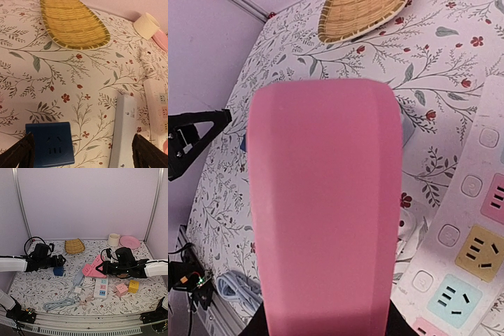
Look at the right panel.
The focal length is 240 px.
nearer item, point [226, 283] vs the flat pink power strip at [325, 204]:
the flat pink power strip at [325, 204]
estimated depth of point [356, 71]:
32.0 cm
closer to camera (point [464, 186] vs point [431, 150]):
point [464, 186]
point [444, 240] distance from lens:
16.6 cm
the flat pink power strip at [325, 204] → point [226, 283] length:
41.1 cm
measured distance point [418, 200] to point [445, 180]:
3.3 cm
